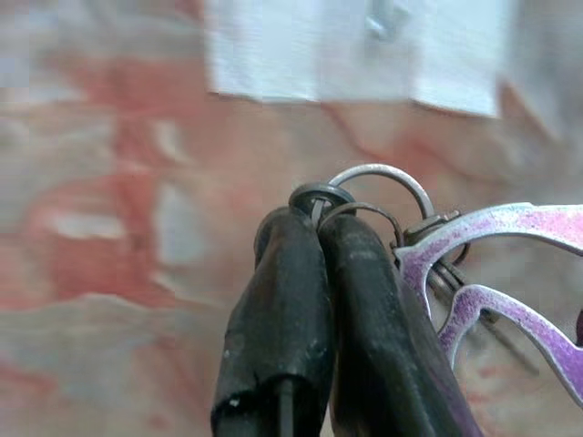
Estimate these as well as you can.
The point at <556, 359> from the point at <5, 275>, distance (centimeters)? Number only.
18.0
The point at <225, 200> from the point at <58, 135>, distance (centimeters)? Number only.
5.9
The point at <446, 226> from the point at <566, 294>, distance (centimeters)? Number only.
13.4
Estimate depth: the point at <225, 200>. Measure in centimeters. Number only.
13.8
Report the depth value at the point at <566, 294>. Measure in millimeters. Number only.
184
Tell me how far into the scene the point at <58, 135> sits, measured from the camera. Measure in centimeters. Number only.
12.0
